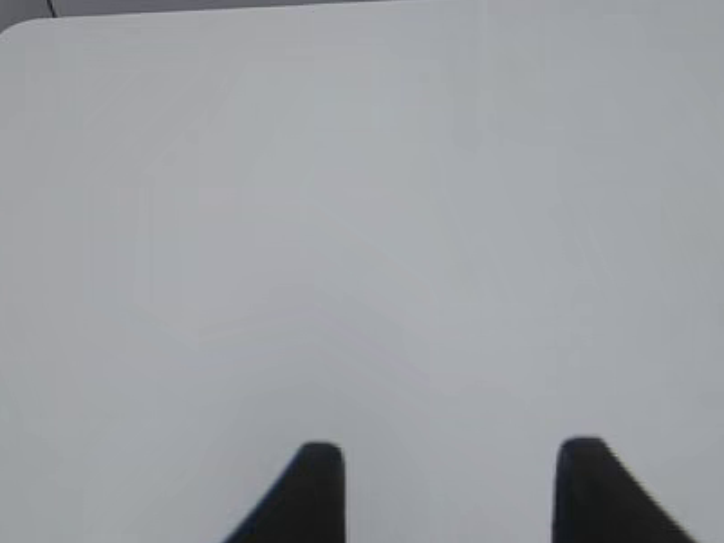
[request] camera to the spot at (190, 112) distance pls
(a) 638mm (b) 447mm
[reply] a
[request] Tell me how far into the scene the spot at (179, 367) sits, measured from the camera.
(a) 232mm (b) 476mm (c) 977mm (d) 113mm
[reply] b
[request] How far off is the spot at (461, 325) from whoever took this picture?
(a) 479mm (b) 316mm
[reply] a
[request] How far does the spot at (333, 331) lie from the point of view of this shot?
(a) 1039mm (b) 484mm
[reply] b
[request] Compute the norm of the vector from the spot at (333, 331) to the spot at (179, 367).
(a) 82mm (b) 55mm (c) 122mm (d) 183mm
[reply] a
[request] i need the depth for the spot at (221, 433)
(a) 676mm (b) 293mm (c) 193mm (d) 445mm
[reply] d
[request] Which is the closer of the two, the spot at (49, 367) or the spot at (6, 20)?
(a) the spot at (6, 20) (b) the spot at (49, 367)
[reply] b
